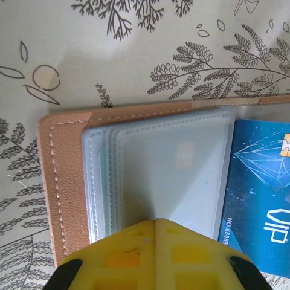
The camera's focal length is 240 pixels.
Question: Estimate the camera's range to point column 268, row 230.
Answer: 4 in

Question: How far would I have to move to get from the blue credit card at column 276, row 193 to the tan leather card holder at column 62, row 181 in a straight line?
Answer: 4 in

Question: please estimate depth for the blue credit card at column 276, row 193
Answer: 4 in

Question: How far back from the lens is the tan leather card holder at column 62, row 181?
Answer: 3 in

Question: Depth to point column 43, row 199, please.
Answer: 3 in

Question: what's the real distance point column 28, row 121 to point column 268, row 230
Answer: 5 in

